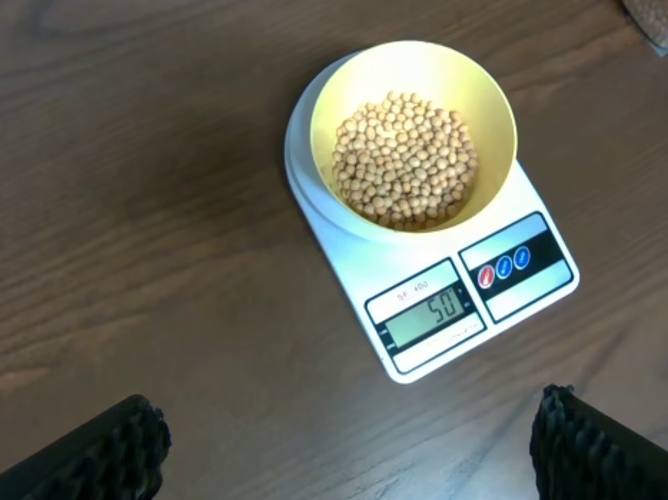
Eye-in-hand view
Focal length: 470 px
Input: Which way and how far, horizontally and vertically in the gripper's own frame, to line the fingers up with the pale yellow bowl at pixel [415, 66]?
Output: Right: 0.040 m, up: 0.052 m
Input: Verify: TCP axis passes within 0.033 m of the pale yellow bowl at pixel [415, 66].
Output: No
